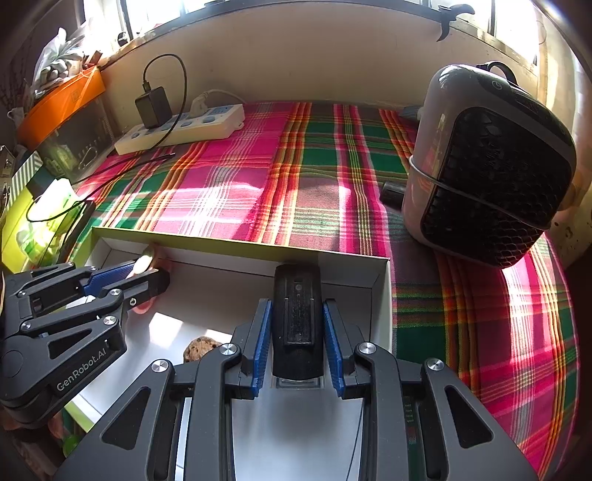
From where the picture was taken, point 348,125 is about 0.277 m away.
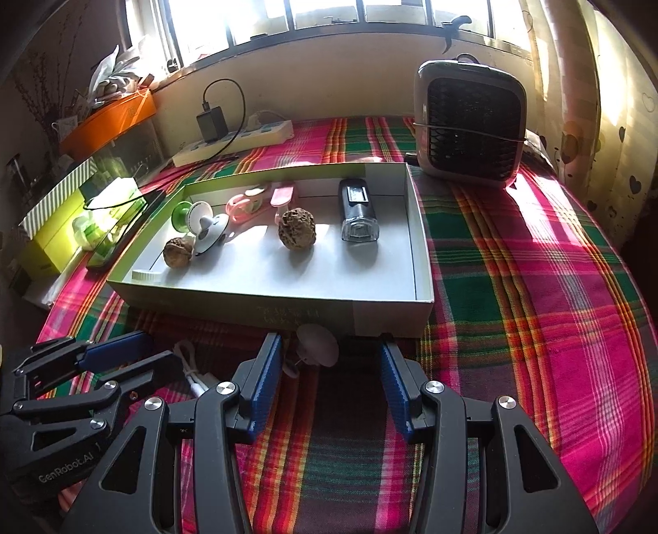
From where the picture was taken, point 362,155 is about 0.295 m away.
